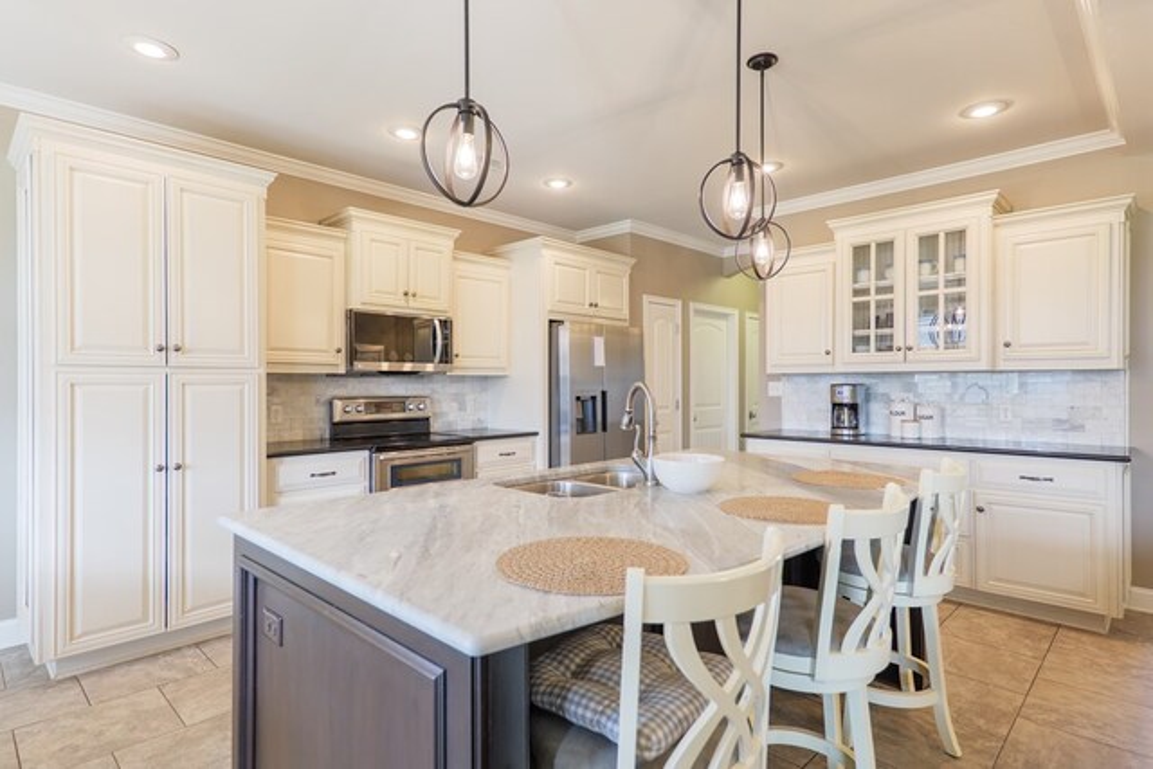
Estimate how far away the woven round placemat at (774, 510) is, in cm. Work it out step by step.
Opposite edges: (719, 506), (827, 513)
Real size ≈ 32.2 cm
Size in the image = sqrt((827 - 719)^2 + (513 - 506)^2) = 108 px
Focal length ≈ 610 px
Distance = focal length * real size / size in the image = 610 * 32.2 / 108 = 181.9 cm
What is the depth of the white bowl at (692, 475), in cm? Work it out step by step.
Opposite edges: (652, 467), (723, 467)
Real size ≈ 24.0 cm
Size in the image = 723 - 652 = 71 px
Distance = focal length * real size / size in the image = 610 * 24.0 / 71 = 206.2 cm
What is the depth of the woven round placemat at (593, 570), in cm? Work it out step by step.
Opposite edges: (497, 566), (689, 566)
Real size ≈ 39.7 cm
Size in the image = 689 - 497 = 192 px
Distance = focal length * real size / size in the image = 610 * 39.7 / 192 = 126.1 cm
